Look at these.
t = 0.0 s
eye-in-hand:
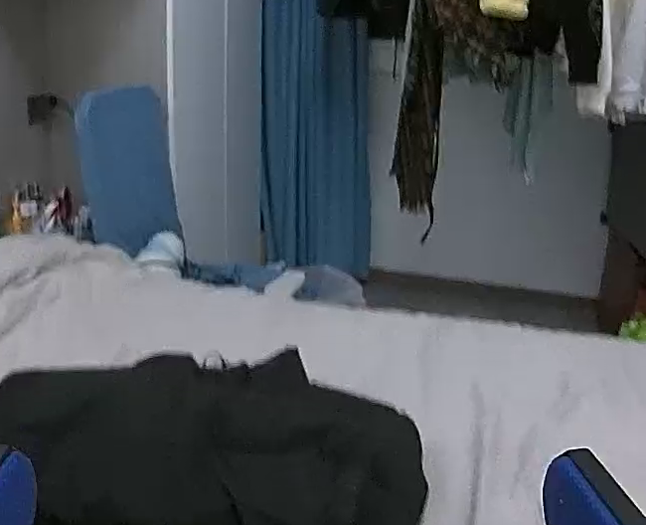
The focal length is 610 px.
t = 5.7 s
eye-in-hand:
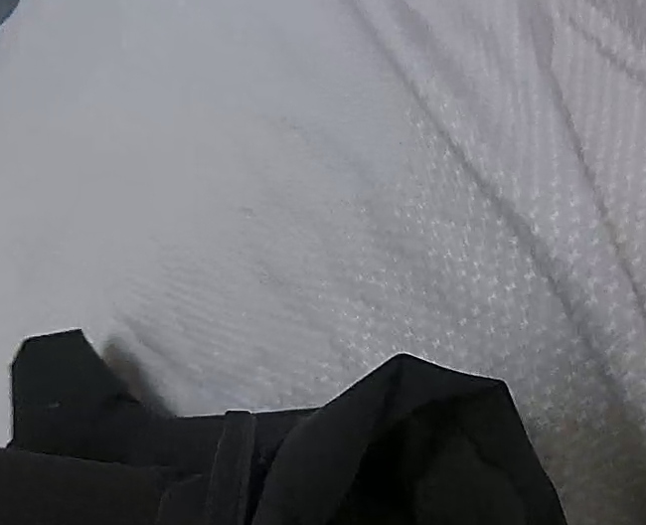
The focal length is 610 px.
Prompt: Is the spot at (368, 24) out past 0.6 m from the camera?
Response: no

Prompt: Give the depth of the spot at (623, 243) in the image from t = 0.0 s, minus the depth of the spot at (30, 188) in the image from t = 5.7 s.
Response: 1.59 m

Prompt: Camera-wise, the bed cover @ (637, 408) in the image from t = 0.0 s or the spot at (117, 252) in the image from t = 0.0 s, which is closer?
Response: the bed cover @ (637, 408) in the image from t = 0.0 s

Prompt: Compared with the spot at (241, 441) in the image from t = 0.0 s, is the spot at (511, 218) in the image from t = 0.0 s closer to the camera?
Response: no

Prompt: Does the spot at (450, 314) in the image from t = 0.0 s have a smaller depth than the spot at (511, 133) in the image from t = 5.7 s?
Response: no

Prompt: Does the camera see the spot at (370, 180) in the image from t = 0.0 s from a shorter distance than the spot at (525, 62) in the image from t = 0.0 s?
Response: no

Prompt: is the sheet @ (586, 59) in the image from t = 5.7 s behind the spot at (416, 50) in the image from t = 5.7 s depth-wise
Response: no

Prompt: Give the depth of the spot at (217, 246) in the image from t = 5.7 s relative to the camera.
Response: 0.29 m

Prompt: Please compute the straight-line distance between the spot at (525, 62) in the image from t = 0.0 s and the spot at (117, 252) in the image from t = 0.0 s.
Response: 1.26 m

